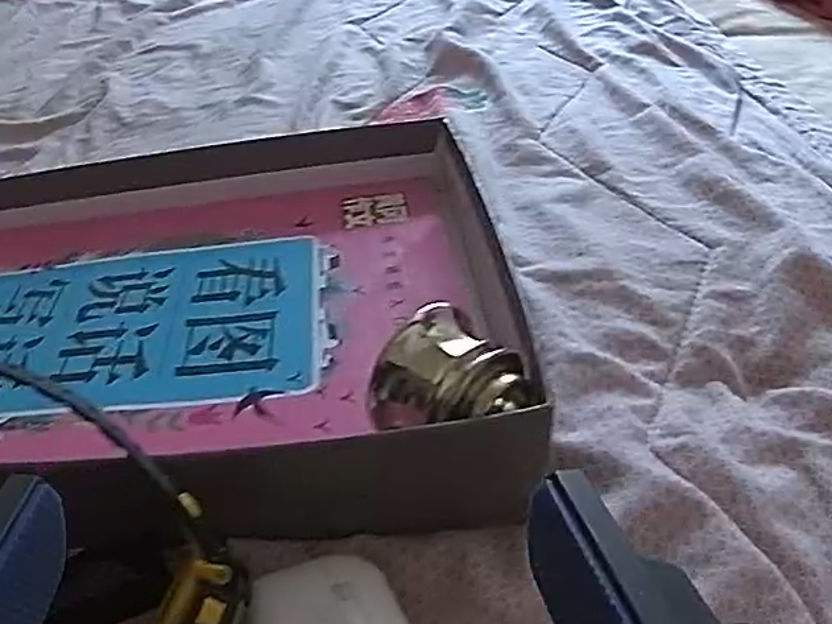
Which edge should a side-to-side scan start from, left or right, if the yellow watch is meant to come after the pink book?

left

Which would a tape measure from the camera show a smaller reading for, the pink book or the brass bell?

the brass bell

If this image were displayed mirrored, would the yellow watch show up on the left or right half?

right

Working left-to-right across the frame, which of the pink book and the brass bell gets handled last, the brass bell or the pink book?

the brass bell

